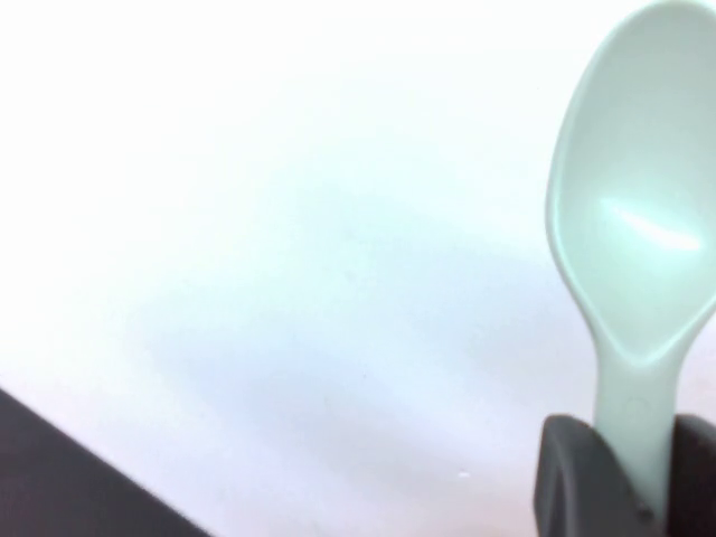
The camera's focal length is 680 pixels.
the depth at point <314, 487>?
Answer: 35.9 centimeters
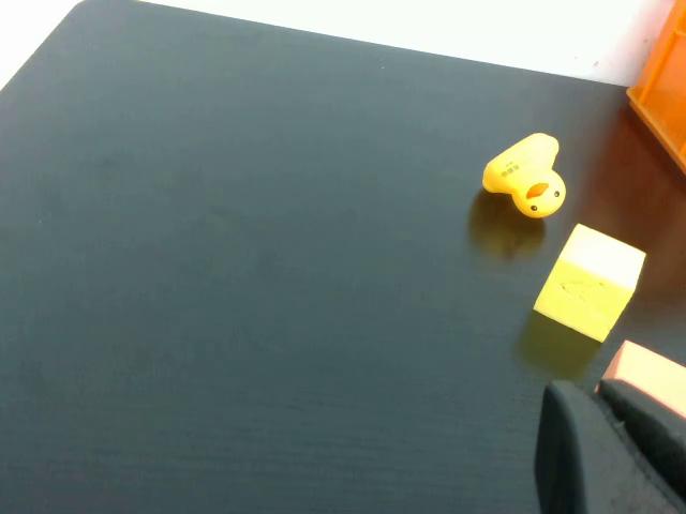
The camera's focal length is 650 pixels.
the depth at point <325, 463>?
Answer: 24.9 centimeters
